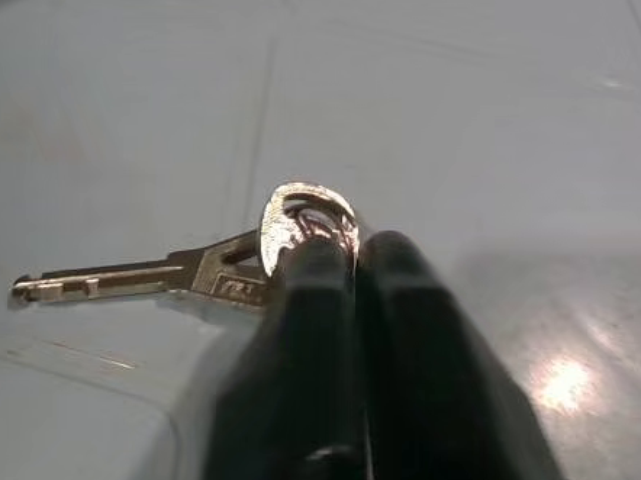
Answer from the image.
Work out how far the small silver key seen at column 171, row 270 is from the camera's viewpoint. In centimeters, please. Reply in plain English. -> Looks like 10.9 cm.
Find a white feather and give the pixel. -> I can't tell, because I don't see any white feather.
